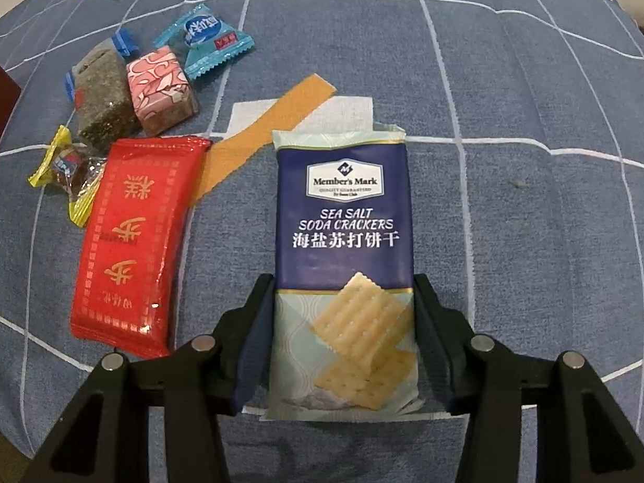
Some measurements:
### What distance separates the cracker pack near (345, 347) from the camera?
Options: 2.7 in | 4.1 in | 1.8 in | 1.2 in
4.1 in

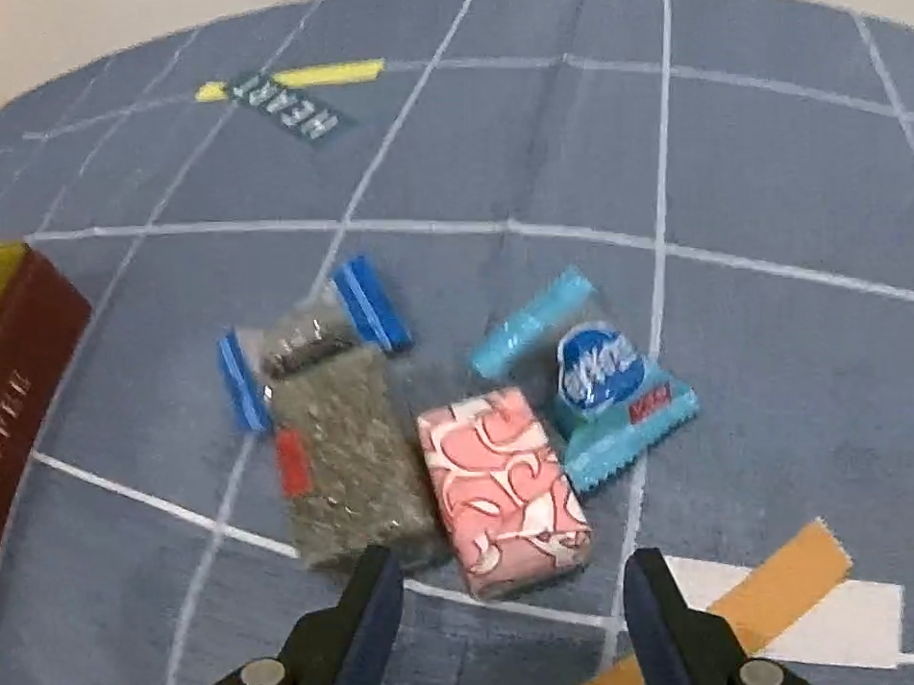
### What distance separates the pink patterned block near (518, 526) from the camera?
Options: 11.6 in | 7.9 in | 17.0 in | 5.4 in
5.4 in

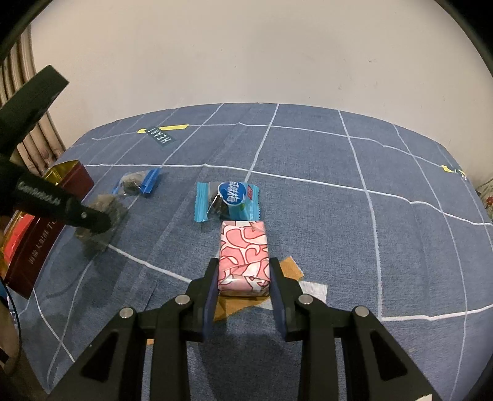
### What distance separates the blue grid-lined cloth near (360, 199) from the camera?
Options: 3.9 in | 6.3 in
6.3 in

